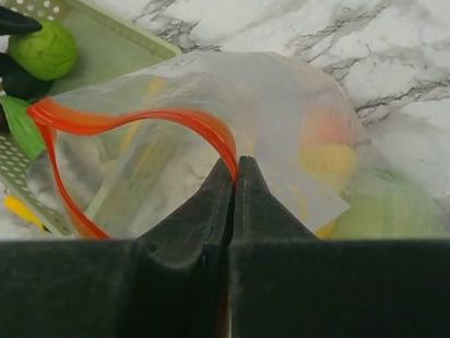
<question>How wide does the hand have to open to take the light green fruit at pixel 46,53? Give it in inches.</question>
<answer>2.5 in</answer>
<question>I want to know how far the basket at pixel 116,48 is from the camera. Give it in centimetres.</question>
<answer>54.1 cm</answer>
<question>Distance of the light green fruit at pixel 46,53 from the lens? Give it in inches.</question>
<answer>18.5 in</answer>
